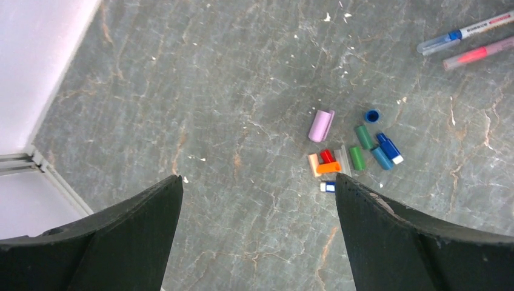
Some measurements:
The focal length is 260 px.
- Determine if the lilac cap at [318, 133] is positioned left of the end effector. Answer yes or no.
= no
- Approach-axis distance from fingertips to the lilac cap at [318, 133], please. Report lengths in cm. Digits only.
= 14.3
